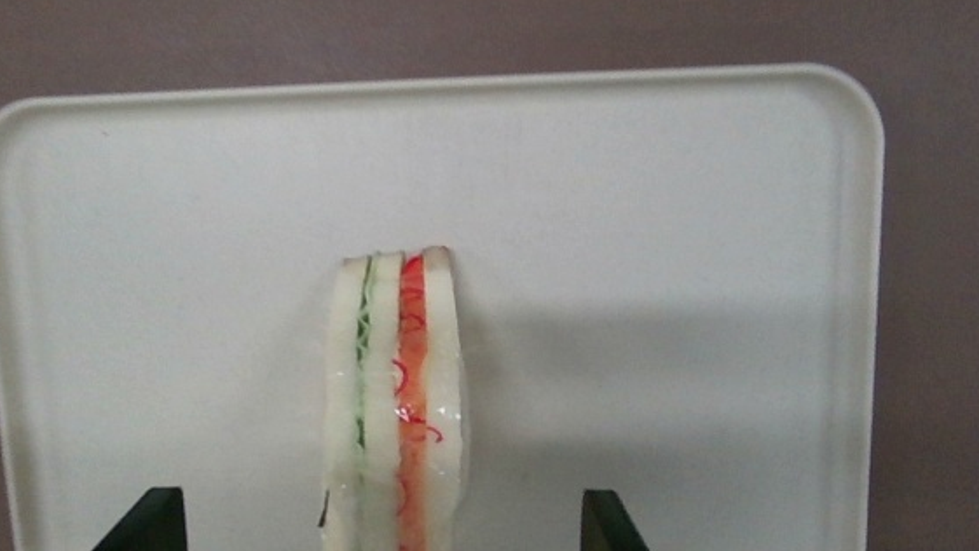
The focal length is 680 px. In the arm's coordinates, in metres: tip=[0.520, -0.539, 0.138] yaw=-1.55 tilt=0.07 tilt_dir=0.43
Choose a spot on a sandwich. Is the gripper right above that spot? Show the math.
Sandwich: pixel (398, 431)
Where the gripper would land: (410, 406)
Offset right in the image ≈ -0.004 m
Offset up in the image ≈ -0.008 m
Image right, in the arm's axes = (cos(yaw), sin(yaw)) = (cos(-1.55), sin(-1.55)) = (0.021, -1.000)
Image up, in the arm's axes = (-sin(yaw), cos(yaw)) = (1.000, 0.021)
Move = offset right × image right + offset up × image up = -0.004 × (0.021, -1.000) + (-0.008) × (1.000, 0.021) = (-0.008, 0.004) m
Target = tip + move = (0.520, -0.539) + (-0.008, 0.004) = (0.512, -0.535) m
Distance to move = √((-0.008)² + 0.004²) = 0.009 m
Lined up (within 0.02 m)? 0.009 < 0.02, so yes
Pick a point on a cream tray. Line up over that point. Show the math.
Cream tray: pixel (662, 293)
Where the gripper would land: (410, 406)
Offset right in the image ≈ 0.105 m
Offset up in the image ≈ 0.033 m
Image right, in the arm's axes = (cos(yaw), sin(yaw)) = (cos(-1.55), sin(-1.55)) = (0.021, -1.000)
Image up, in the arm's axes = (-sin(yaw), cos(yaw)) = (1.000, 0.021)
Move = offset right × image right + offset up × image up = 0.105 × (0.021, -1.000) + 0.033 × (1.000, 0.021) = (0.035, -0.104) m
Target = tip + move = (0.520, -0.539) + (0.035, -0.104) = (0.555, -0.643) m
Distance to move = √(0.035² + (-0.104)²) = 0.110 m
Lined up already (within 0.02 m)? 0.110 ≥ 0.02, so no
